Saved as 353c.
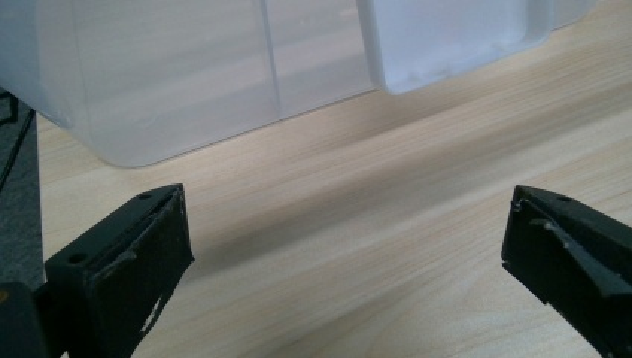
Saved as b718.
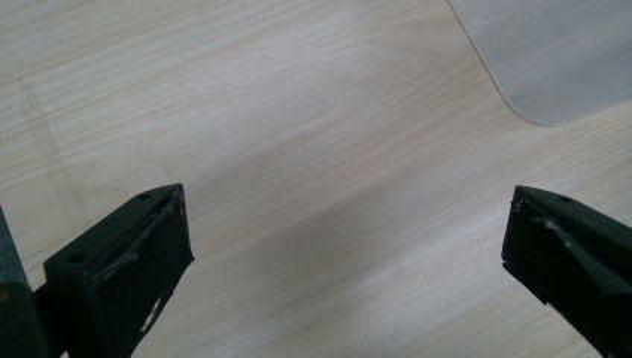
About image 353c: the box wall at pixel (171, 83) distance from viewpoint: 144 mm
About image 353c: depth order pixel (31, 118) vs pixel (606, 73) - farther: pixel (31, 118)
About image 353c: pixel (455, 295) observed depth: 133 mm
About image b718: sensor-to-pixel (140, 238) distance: 70 mm
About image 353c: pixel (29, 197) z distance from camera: 814 mm
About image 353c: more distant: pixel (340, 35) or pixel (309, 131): pixel (340, 35)
